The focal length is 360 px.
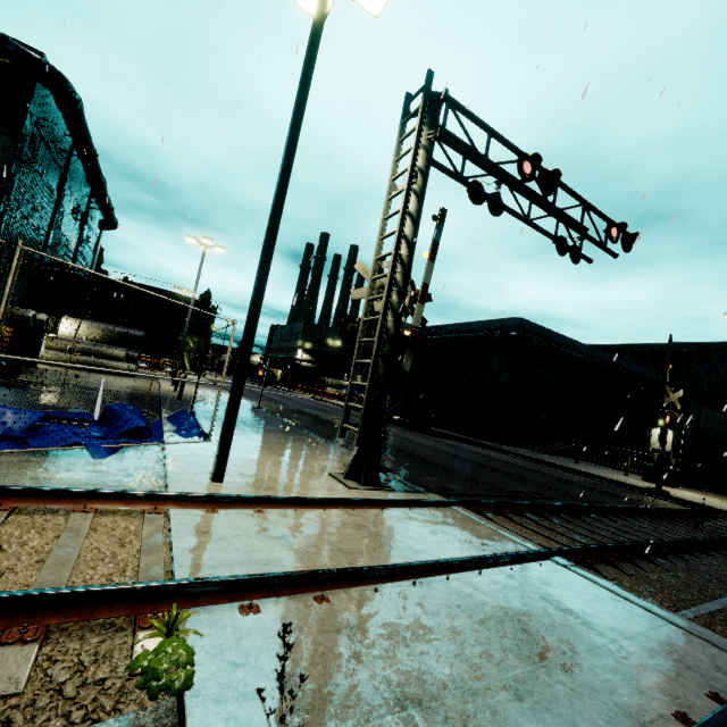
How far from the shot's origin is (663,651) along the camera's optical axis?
11.5 ft

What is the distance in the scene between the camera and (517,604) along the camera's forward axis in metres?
3.85

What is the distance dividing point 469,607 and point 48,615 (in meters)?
3.45

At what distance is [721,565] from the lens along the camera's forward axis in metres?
7.50

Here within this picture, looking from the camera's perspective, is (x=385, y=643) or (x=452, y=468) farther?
(x=452, y=468)

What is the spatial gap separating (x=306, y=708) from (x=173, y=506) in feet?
10.6

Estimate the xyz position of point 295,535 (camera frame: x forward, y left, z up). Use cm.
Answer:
(450, 84, -213)

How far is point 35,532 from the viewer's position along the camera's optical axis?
3588 mm

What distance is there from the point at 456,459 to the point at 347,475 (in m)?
10.5

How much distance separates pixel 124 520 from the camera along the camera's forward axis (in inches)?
165

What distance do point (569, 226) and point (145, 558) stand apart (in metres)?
12.1

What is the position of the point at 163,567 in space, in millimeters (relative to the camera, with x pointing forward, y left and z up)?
(3410, 1881, -1913)

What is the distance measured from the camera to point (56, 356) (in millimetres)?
23594

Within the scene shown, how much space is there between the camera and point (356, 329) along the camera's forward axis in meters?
8.25

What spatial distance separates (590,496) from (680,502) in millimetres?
6482

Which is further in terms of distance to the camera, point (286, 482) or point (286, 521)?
point (286, 482)

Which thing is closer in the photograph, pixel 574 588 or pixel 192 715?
pixel 192 715

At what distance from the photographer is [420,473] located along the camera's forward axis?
11703 millimetres

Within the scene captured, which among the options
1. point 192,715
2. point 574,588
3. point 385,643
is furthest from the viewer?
point 574,588

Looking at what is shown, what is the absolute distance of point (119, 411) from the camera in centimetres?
847

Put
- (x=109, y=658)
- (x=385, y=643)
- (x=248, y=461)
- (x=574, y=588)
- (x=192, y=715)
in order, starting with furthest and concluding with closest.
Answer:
(x=248, y=461) > (x=574, y=588) > (x=385, y=643) > (x=109, y=658) > (x=192, y=715)

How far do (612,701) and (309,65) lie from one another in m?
9.19

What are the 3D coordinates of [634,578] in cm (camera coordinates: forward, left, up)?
(573, -427, -340)
